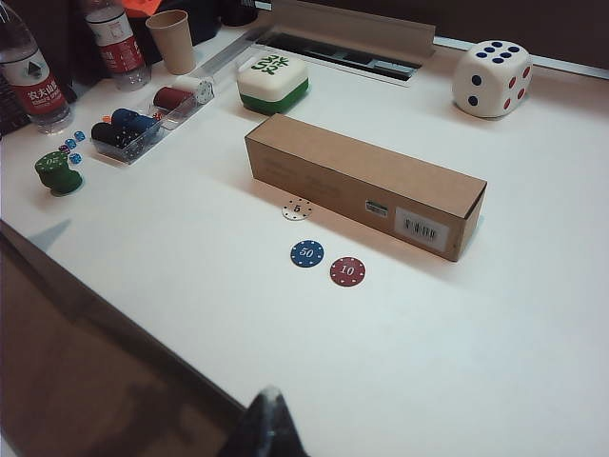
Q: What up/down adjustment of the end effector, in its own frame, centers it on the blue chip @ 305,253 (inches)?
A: down 8.0 inches
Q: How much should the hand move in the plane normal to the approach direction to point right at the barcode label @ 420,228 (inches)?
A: right 4.8 inches and down 6.4 inches
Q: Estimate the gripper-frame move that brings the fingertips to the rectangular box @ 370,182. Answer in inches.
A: right 2.7 inches, down 4.8 inches and forward 14.5 inches
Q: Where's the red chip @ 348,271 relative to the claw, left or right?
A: right
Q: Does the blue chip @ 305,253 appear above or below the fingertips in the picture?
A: above
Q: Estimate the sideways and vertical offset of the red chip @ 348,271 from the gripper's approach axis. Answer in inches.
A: right 1.8 inches and down 8.2 inches
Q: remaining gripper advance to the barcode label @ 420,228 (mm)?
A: 338 millimetres
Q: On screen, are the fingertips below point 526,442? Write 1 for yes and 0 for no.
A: 0
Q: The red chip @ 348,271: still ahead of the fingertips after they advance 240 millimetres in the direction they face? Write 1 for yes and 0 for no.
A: 1
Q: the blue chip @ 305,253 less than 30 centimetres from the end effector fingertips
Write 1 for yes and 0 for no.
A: 0
